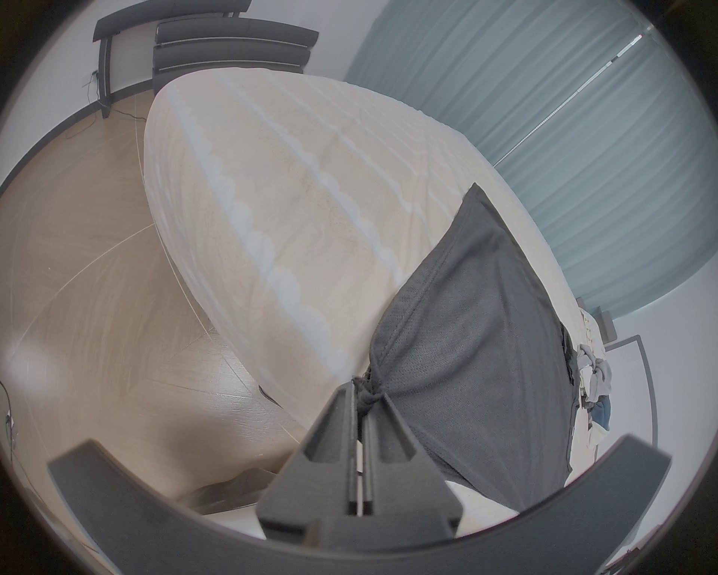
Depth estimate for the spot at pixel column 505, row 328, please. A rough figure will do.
It's roughly 19 cm from the lens.

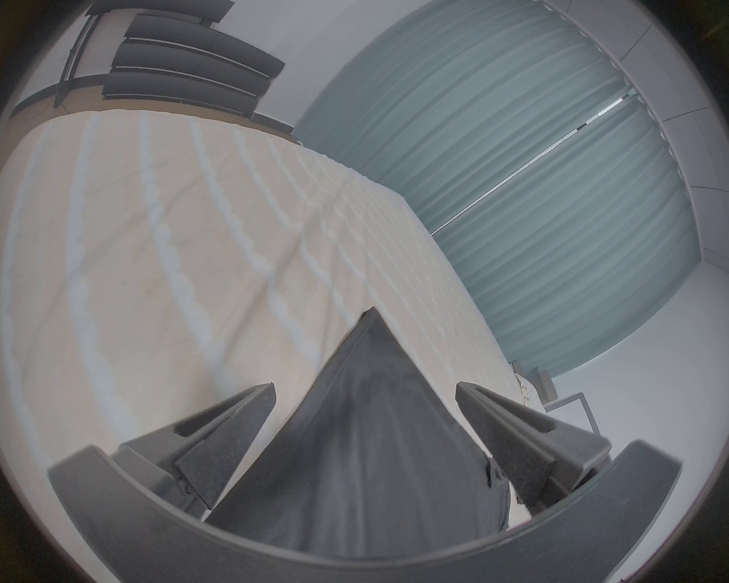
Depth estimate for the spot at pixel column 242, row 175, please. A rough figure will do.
It's roughly 22 cm from the lens.

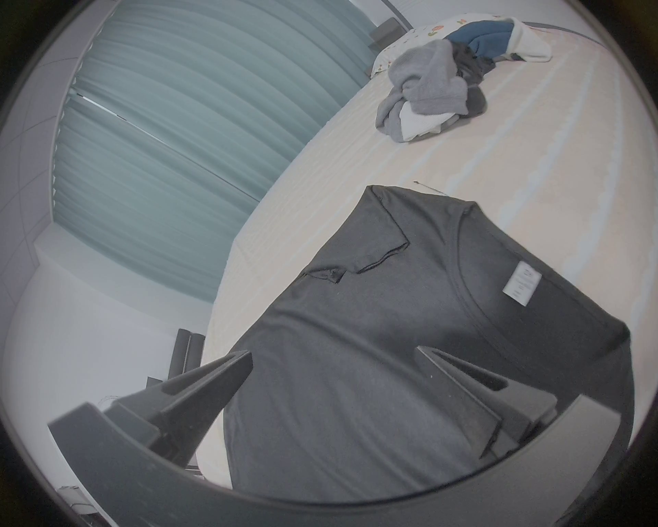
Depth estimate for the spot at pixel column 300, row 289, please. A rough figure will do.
It's roughly 30 cm from the lens.

